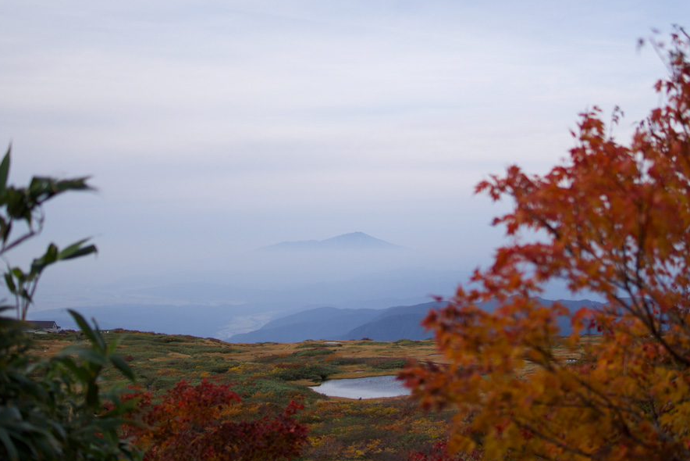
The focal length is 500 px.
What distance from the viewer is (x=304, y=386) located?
23671mm

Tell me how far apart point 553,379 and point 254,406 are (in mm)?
15549

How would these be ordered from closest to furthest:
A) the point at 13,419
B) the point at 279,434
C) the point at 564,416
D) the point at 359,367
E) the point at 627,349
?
1. the point at 13,419
2. the point at 564,416
3. the point at 627,349
4. the point at 279,434
5. the point at 359,367

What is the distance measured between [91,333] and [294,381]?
77.7 ft

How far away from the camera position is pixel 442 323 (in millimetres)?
2823

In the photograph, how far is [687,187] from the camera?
11.5 feet

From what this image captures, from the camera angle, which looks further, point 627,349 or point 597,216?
point 627,349

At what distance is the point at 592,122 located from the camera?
4225mm

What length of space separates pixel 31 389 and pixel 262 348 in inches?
1680

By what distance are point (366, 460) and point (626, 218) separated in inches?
416

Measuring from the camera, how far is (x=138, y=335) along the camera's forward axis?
4125 cm

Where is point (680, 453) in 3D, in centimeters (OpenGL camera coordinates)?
(239, -159, -354)

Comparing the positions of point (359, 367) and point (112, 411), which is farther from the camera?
point (359, 367)

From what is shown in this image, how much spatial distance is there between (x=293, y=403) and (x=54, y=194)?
4915 mm

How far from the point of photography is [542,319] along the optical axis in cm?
272

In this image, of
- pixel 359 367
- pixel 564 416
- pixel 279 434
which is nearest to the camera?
pixel 564 416

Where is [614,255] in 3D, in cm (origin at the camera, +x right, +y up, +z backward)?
(164, -15, -302)

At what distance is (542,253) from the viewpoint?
9.81ft

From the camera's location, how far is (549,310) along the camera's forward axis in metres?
2.78

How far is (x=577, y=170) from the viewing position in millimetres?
3793

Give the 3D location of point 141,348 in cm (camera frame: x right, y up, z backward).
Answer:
(-1351, -782, -3386)

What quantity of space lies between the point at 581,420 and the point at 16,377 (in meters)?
3.32

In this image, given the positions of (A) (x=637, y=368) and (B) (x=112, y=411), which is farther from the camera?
(A) (x=637, y=368)
